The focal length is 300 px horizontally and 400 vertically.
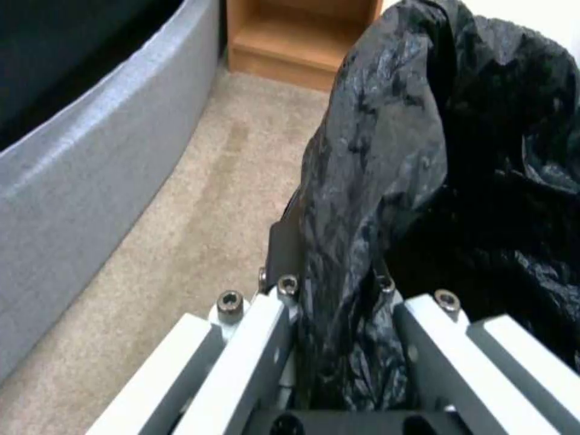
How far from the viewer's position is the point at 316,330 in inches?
3.94

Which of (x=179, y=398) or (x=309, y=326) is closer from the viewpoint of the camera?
(x=179, y=398)

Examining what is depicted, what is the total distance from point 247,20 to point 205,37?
264 mm

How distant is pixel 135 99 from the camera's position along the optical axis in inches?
18.45

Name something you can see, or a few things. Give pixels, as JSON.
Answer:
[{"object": "trash bin", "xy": [459, 151]}]

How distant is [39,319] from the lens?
0.397 m

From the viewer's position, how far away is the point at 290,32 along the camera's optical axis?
2.981 ft

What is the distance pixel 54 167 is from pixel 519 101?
468mm

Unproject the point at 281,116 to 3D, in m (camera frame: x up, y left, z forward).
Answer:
(0.197, 0.025, 0.777)

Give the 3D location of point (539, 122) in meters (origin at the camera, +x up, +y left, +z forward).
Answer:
(0.041, -0.143, 0.169)

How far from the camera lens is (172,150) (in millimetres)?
603

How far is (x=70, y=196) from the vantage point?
0.395 meters

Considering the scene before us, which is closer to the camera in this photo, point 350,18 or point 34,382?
point 34,382

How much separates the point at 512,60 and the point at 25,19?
0.468 meters

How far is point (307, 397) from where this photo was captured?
9.9 cm

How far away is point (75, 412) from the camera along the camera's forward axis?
36.9 centimetres

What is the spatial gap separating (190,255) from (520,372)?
0.497 m

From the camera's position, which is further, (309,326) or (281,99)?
(281,99)
